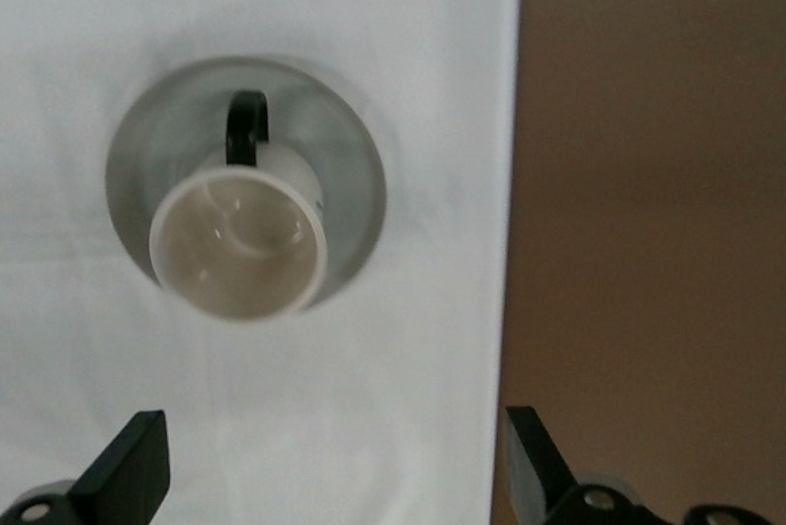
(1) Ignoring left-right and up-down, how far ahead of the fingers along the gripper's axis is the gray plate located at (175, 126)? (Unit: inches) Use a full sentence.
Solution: Measured along the approach axis, the fingertips are short of the gray plate located at (175, 126) by 8.5 in.
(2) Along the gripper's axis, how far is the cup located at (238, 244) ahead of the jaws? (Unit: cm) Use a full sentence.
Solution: The cup located at (238, 244) lies ahead of the gripper tips, along the gripper axis, by 24.5 cm.
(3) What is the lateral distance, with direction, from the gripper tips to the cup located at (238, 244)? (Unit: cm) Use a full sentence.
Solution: The lateral offset of the cup located at (238, 244) from the gripper fingertips is 8.3 cm left.
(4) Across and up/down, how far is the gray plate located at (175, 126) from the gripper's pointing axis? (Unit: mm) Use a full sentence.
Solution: The alignment correction needed for the gray plate located at (175, 126) in gripper coordinates is 115 mm left and 90 mm up.
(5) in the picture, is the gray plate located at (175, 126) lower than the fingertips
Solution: No.
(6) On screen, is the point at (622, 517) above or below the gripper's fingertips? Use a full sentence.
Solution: In the image, the point at (622, 517) is below the gripper's fingertips.
